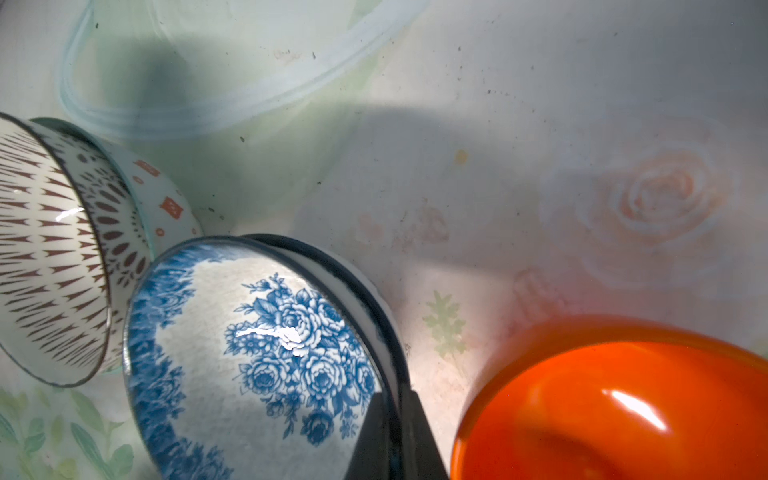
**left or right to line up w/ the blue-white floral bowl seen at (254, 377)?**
left

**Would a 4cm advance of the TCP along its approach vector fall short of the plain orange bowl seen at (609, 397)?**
nope

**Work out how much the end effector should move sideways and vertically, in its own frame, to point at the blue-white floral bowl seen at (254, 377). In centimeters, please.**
left by 6.7cm, then down by 2.5cm

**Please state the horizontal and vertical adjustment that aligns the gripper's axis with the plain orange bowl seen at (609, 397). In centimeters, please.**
right by 9.8cm, then down by 2.1cm

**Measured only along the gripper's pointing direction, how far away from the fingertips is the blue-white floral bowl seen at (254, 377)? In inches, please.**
1.2in

